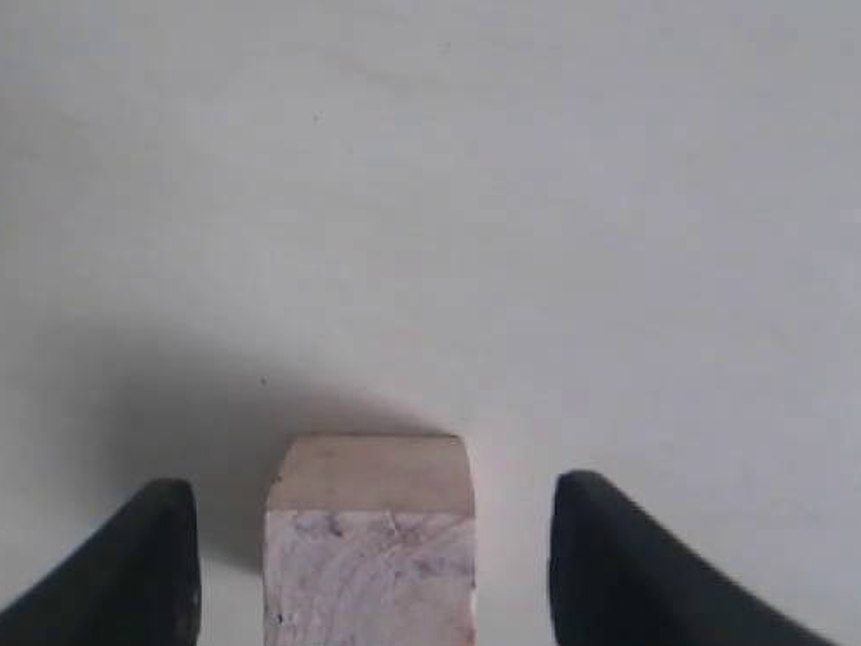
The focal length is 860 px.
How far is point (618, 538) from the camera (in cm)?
9.5
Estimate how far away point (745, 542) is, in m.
0.194
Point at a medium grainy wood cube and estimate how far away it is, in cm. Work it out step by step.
Position in the image: (369, 556)
Endpoints: (265, 572), (473, 572)
Apparent size = 473 - 265 = 208 px
True size: about 3.8 cm
Depth = focal length * true size / apparent size = 860 * 3.8 / 208 = 15.7 cm
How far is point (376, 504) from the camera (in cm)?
15.7
